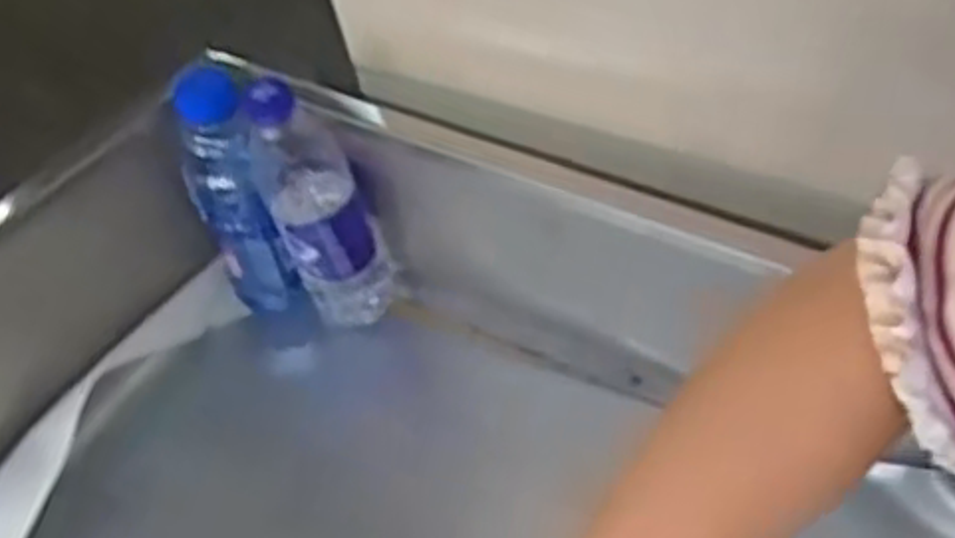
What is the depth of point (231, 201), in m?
0.795
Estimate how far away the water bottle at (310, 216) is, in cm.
81.5
